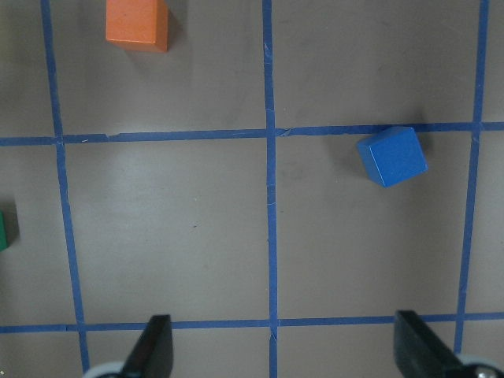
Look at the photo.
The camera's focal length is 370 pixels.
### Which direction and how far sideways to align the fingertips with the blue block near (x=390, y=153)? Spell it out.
right by one hundred twenty-eight millimetres

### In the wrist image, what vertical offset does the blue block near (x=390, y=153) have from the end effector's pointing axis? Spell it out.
up by sixty-nine millimetres

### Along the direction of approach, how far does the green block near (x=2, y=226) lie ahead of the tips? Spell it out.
two hundred seventy-five millimetres

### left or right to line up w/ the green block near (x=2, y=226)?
left

